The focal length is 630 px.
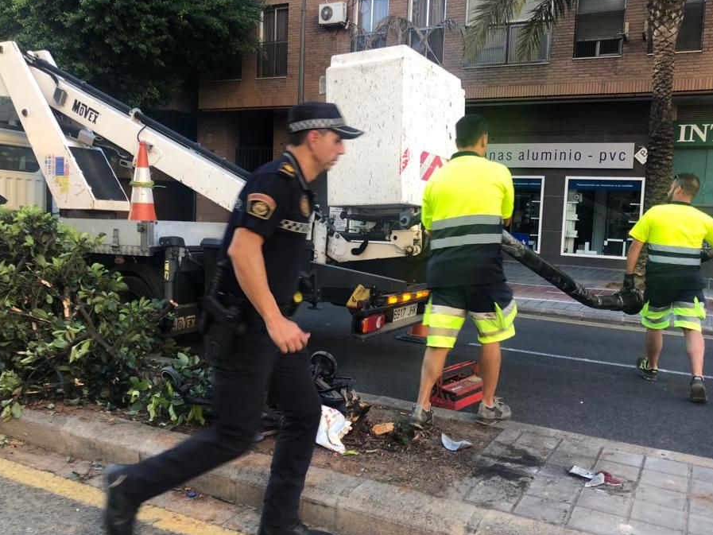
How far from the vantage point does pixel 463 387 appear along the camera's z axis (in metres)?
4.55

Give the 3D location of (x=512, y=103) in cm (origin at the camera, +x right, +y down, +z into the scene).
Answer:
(400, -420, 1618)

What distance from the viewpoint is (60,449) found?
376 centimetres

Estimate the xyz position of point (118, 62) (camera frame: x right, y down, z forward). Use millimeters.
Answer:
(-5890, -5068, 15767)

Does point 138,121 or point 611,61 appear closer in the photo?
point 138,121

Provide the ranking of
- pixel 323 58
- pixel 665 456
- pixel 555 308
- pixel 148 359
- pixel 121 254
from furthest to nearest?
pixel 323 58 → pixel 555 308 → pixel 121 254 → pixel 148 359 → pixel 665 456

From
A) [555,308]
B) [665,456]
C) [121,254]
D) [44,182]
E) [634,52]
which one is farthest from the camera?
[634,52]

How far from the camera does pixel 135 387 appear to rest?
4064mm

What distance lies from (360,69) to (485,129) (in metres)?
1.70

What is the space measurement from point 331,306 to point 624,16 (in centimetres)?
1057

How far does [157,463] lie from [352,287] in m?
2.96

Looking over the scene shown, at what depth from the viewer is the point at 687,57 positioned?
14.1 meters

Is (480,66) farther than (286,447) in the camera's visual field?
Yes

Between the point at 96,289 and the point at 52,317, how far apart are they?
0.33 metres

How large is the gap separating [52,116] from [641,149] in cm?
1338

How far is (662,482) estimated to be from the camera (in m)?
3.24

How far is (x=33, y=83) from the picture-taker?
21.4 ft

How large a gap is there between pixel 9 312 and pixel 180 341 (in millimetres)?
2425

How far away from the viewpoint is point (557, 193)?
16.4m

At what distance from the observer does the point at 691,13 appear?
14.1 meters

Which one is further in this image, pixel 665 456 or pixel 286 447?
pixel 665 456

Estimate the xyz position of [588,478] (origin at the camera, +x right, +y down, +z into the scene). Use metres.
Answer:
(1.20, 1.09, 3.25)

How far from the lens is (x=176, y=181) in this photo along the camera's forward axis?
6.39 metres
